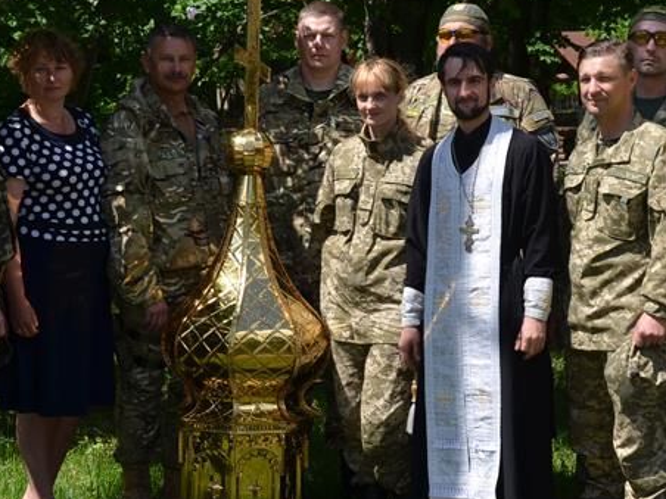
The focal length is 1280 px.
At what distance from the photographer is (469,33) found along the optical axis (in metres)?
5.47

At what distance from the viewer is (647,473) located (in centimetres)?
494

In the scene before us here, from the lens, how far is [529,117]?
555 centimetres

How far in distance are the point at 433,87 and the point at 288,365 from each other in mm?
1417

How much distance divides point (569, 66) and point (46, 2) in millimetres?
11882

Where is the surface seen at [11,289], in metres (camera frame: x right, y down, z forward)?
(-1.31, 0.16, 5.25)

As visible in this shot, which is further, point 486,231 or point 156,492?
point 156,492

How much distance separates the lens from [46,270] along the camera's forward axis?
5372mm

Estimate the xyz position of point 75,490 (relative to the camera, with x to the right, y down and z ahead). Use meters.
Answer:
(-1.24, 1.16, 6.19)

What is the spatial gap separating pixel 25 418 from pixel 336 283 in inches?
58.4

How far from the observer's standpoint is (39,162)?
5.31 m

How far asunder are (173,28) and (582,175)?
1902 mm

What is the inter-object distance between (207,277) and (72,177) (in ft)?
2.31

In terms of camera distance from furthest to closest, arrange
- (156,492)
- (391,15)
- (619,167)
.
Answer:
(391,15)
(156,492)
(619,167)

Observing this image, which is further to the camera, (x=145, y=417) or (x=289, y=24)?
(x=289, y=24)

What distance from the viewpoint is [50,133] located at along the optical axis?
540 cm

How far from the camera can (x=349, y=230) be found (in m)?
5.53

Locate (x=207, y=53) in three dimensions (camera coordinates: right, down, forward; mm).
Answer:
(-991, -1543, 10090)

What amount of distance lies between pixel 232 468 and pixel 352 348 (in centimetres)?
74

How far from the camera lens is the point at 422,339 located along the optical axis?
5240mm

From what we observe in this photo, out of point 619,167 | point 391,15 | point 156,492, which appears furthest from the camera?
point 391,15

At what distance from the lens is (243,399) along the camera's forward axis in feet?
18.0
